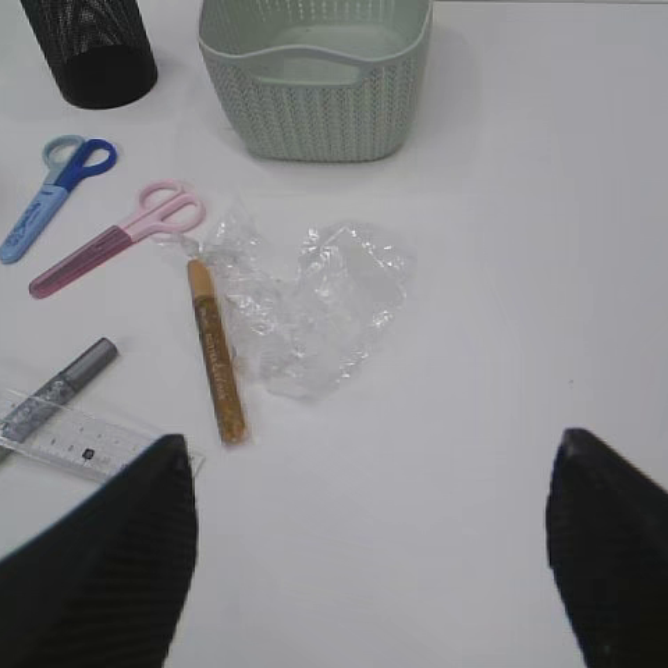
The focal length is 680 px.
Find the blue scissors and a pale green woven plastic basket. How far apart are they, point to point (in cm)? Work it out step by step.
Blue scissors: at (64, 173), depth: about 48.9 cm
Pale green woven plastic basket: at (315, 77), depth: about 42.9 cm
Offset in the image plane: about 19.0 cm
Depth offset = 48.9 - 42.9 = 6.0 cm
Straight-line distance = sqrt(offset in the image plane^2 + depth offset^2) = sqrt(19.0^2 + 6.0^2) = 19.9 cm
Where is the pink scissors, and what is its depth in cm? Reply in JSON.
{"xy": [148, 221], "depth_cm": 46.1}
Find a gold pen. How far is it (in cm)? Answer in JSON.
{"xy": [220, 369], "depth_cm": 38.1}
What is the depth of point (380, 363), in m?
0.395
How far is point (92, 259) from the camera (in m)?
0.445
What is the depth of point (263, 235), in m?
0.458
